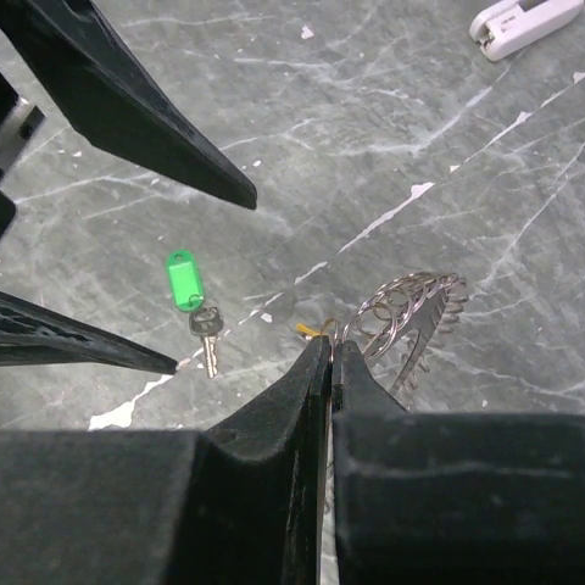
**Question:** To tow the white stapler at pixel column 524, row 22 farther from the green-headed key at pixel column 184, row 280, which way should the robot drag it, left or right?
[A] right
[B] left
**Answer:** A

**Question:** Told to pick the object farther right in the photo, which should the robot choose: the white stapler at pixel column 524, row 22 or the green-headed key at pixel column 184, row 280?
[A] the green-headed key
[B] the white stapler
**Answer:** B

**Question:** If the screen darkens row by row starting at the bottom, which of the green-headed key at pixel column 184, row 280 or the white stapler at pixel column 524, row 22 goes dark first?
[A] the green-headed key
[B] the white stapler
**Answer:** A

